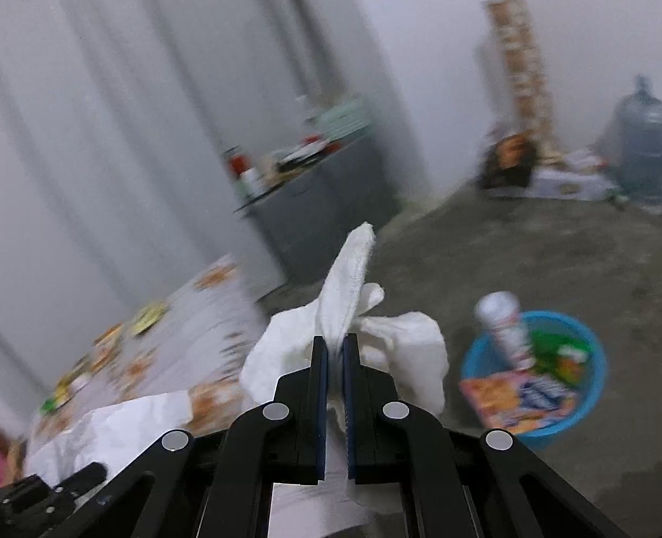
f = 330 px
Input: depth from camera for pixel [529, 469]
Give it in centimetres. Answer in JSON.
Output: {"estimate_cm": 5.0}
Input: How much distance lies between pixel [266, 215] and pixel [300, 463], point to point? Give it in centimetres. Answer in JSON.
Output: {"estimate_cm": 113.8}
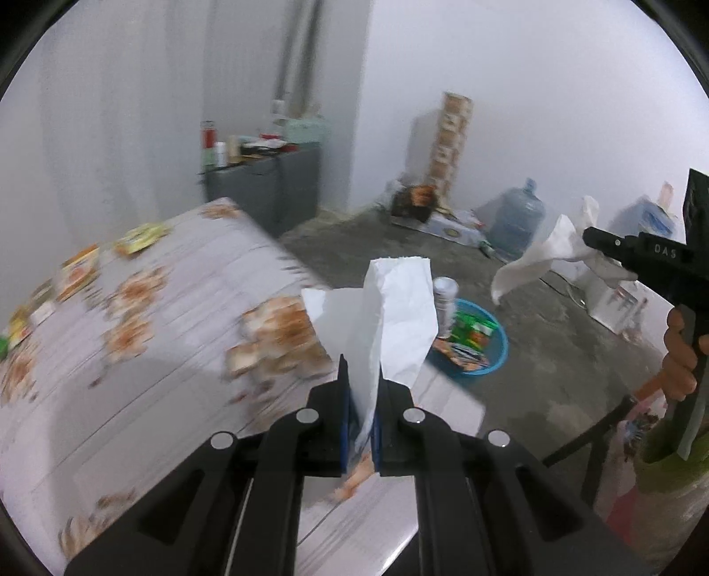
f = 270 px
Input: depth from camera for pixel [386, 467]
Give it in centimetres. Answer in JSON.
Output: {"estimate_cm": 6.3}
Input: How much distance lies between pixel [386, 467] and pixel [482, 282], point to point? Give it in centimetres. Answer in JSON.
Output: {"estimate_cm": 130.2}
